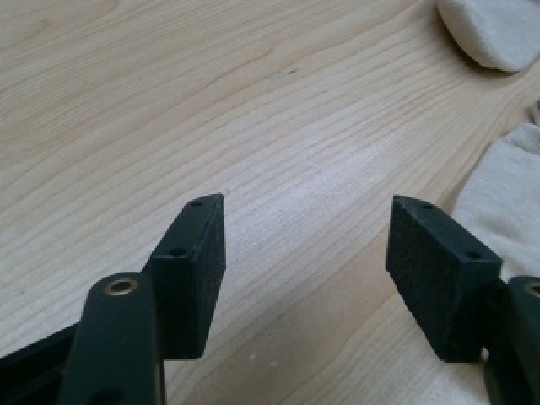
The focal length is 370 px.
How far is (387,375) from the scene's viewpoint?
123 mm

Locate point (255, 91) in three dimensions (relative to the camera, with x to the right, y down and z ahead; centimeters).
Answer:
(-0.8, -5.8, 19.1)

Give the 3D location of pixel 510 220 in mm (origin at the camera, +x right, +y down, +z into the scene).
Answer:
(103, 8, 156)

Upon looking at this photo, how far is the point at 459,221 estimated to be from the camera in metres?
0.155

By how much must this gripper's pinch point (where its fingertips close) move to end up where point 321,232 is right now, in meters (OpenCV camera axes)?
(0.011, 0.005, 0.037)

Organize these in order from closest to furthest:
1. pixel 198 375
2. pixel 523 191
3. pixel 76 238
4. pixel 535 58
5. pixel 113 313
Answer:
pixel 113 313, pixel 198 375, pixel 76 238, pixel 523 191, pixel 535 58

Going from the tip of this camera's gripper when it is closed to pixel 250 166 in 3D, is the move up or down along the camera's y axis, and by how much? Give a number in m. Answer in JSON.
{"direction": "up", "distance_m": 0.024}

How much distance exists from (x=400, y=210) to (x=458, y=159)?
10.0cm

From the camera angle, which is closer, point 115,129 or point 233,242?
point 233,242

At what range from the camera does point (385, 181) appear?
165 millimetres

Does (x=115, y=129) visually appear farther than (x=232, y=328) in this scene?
Yes

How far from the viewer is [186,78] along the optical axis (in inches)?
7.62

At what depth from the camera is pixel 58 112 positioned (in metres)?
0.176

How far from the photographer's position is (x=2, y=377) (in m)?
0.058

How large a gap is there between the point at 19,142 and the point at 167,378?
0.126m

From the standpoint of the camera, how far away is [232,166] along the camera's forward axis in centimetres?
16.5

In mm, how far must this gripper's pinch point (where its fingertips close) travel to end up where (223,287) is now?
43

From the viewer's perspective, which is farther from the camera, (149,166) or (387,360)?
(149,166)

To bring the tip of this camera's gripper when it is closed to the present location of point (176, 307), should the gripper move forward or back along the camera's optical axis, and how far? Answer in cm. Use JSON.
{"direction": "back", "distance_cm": 4.0}

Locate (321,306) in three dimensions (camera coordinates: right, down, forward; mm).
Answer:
(19, 38, 134)

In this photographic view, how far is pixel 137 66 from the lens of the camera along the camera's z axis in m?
0.196

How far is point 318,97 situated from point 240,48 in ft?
0.184

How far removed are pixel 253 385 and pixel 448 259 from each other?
0.258ft

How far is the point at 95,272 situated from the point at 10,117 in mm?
95

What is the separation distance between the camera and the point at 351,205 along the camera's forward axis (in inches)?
6.22

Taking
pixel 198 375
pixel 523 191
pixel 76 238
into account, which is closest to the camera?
pixel 198 375

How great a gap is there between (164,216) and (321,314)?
0.073m
